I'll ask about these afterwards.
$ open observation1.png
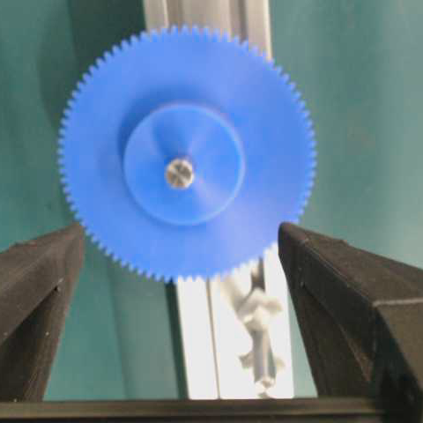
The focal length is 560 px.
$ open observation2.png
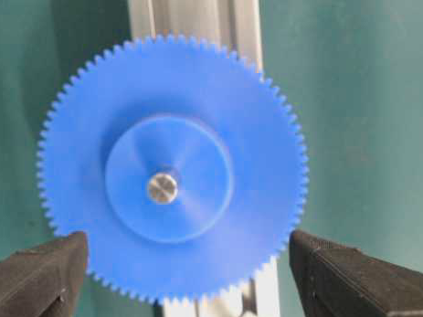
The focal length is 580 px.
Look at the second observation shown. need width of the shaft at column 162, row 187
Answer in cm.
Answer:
around 1.2 cm
